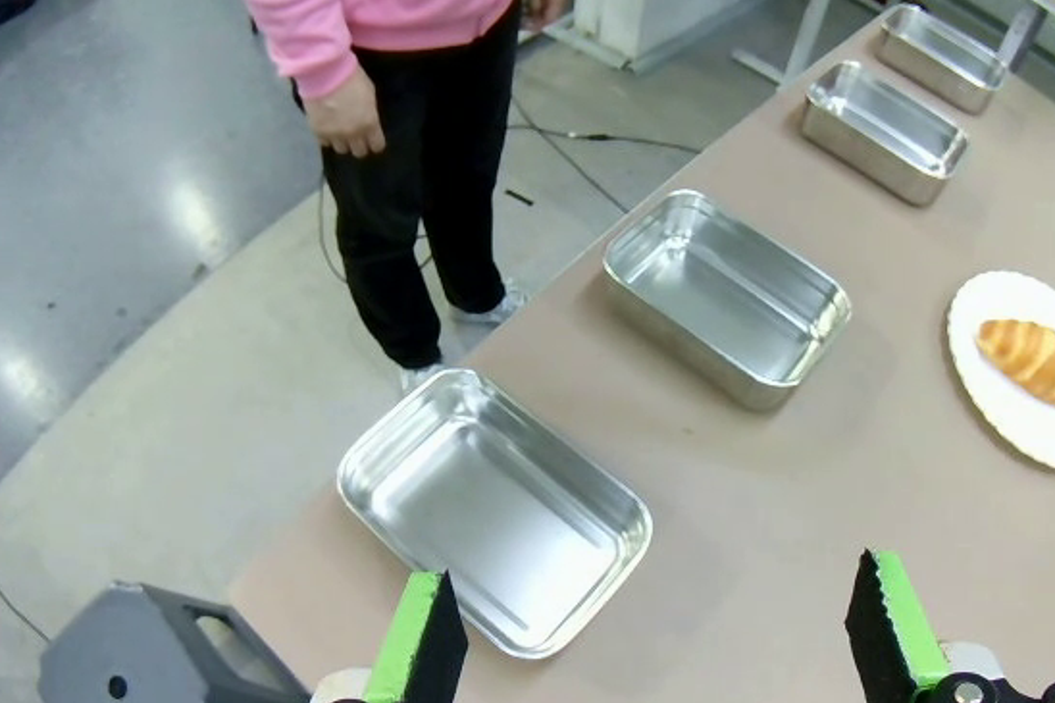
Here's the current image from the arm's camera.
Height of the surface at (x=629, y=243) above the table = 4.1 cm
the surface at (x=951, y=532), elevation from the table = 0.0 cm
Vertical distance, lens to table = 46.3 cm
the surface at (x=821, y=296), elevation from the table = 3.8 cm
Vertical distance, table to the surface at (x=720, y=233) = 3.7 cm
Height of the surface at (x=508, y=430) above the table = 2.9 cm
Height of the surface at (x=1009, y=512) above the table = 0.0 cm
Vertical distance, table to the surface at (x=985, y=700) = 37.4 cm
